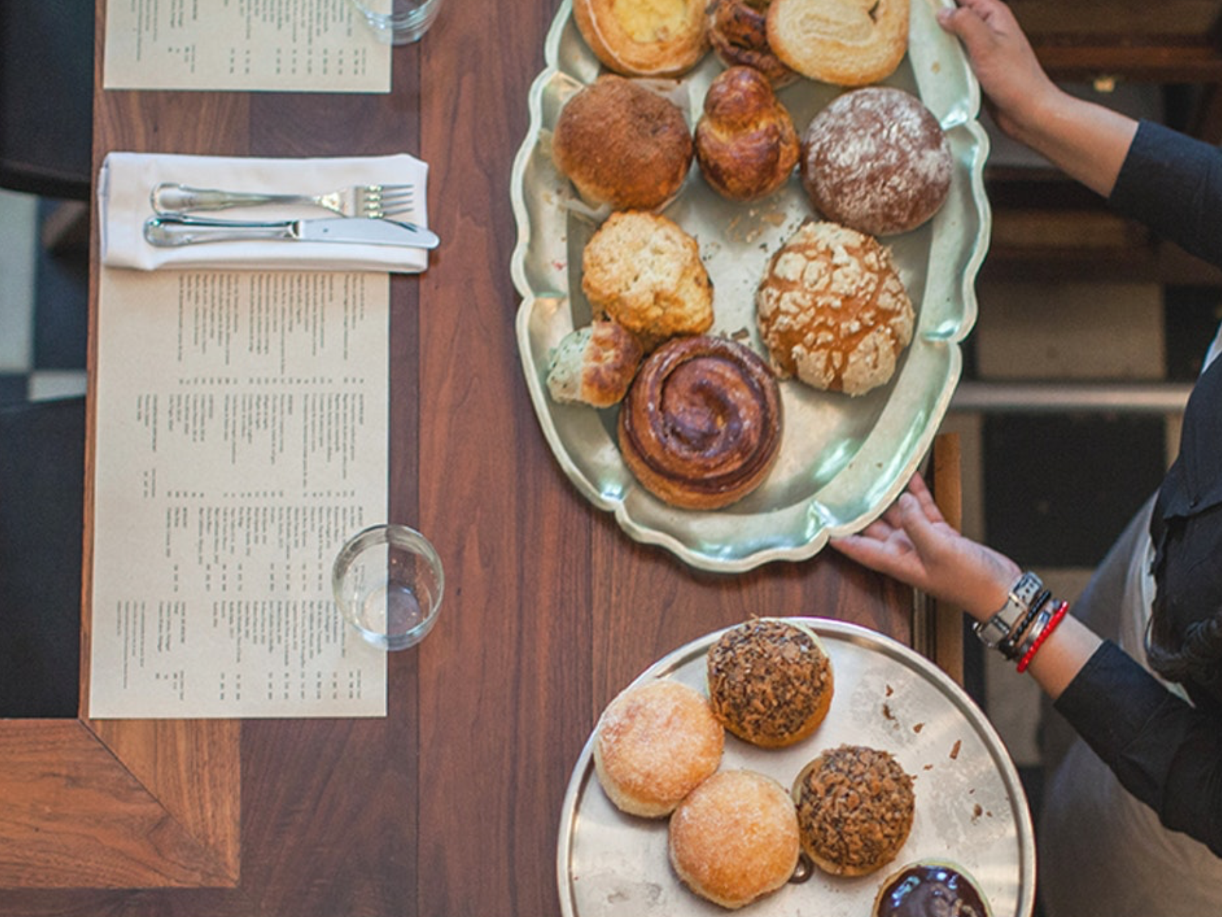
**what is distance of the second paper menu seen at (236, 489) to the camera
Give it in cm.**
127.9 cm

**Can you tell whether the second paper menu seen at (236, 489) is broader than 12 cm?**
yes

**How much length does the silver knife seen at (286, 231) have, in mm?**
215 mm

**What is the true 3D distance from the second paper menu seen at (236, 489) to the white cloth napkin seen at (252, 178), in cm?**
23.3 cm

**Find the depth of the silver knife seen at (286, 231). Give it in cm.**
129.1 cm

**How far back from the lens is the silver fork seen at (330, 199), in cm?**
129.8 cm

